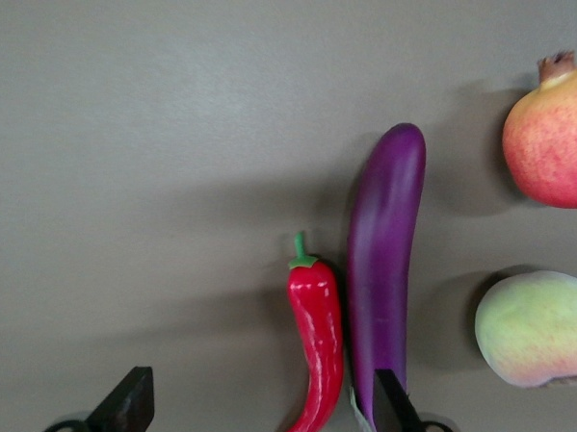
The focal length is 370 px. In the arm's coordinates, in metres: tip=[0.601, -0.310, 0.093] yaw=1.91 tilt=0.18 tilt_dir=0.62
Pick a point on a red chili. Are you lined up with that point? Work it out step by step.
Red chili: pixel (317, 345)
Where the gripper would land: (265, 287)
Error right in the image ≈ 0.033 m
Error up in the image ≈ -0.033 m
Image right, in the arm's axes = (cos(yaw), sin(yaw)) = (cos(1.91), sin(1.91)) = (-0.333, 0.943)
Image up, in the arm's axes = (-sin(yaw), cos(yaw)) = (-0.943, -0.333)
Move = error right × image right + error up × image up = 0.033 × (-0.333, 0.943) + (-0.033) × (-0.943, -0.333) = (0.020, 0.042) m
Goal = tip + move = (0.601, -0.310) + (0.020, 0.042) = (0.621, -0.268) m
Length of the move = √(0.020² + 0.042²) = 0.047 m
Lined up (within 0.02 m)? 0.047 ≥ 0.02, so no
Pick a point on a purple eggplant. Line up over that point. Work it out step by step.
Purple eggplant: pixel (381, 269)
Where the gripper would land: (265, 287)
Error right in the image ≈ 0.070 m
Error up in the image ≈ 0.023 m
Image right, in the arm's axes = (cos(yaw), sin(yaw)) = (cos(1.91), sin(1.91)) = (-0.333, 0.943)
Image up, in the arm's axes = (-sin(yaw), cos(yaw)) = (-0.943, -0.333)
Move = error right × image right + error up × image up = 0.070 × (-0.333, 0.943) + 0.023 × (-0.943, -0.333) = (-0.045, 0.058) m
Goal = tip + move = (0.601, -0.310) + (-0.045, 0.058) = (0.556, -0.252) m
Length of the move = √((-0.045)² + 0.058²) = 0.073 m
Lined up before the move (within 0.02 m)? 0.073 ≥ 0.02, so no
